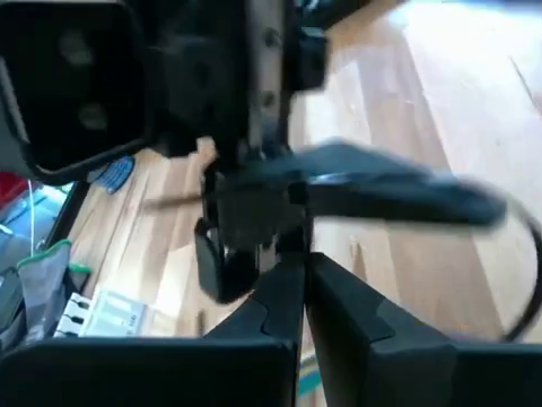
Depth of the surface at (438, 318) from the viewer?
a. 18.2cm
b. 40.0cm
a
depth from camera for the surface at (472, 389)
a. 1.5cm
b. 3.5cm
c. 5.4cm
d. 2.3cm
b
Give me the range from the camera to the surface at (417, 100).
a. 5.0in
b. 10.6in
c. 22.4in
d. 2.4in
b
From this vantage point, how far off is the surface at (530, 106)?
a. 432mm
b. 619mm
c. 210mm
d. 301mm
c
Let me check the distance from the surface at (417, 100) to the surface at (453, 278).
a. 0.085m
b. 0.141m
b
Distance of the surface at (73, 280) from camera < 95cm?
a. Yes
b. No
a
